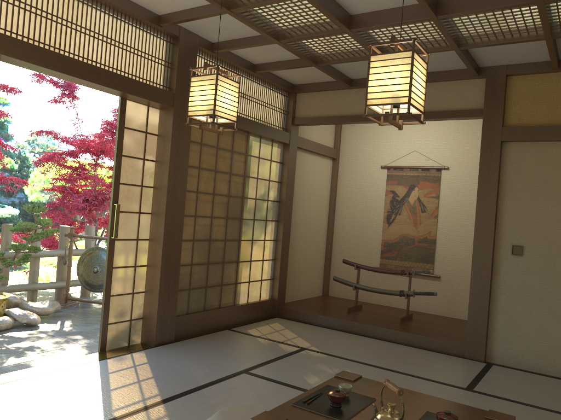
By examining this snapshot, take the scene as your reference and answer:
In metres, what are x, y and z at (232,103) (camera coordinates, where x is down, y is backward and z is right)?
(-0.65, -2.97, -0.30)

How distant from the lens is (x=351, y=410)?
2463mm

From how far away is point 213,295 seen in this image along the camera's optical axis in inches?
209

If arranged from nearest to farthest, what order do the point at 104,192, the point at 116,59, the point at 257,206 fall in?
the point at 116,59, the point at 257,206, the point at 104,192

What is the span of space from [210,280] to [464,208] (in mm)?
3473

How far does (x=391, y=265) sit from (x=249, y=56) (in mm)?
3504

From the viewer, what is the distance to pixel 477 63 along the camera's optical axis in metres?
4.91

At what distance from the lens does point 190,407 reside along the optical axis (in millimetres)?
3189

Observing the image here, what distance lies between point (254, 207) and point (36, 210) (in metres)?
2.45

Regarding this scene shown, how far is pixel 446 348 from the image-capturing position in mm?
5066

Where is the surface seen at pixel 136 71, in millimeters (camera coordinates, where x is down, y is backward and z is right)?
(-1209, -4246, -1257)

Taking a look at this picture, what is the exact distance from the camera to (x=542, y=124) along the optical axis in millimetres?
4736

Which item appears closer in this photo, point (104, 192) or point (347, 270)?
point (347, 270)

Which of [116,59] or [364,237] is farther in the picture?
[364,237]

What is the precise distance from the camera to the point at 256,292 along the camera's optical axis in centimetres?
597

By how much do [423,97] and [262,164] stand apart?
367 cm

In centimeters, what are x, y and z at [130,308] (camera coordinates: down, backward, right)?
(91, -449, -139)

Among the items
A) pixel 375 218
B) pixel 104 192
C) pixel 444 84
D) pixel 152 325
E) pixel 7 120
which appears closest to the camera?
pixel 152 325

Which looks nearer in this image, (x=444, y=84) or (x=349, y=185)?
(x=444, y=84)

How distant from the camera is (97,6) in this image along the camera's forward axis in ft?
12.8

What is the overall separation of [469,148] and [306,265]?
107 inches

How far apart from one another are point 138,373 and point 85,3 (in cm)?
291

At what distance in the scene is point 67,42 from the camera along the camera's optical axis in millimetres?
3694
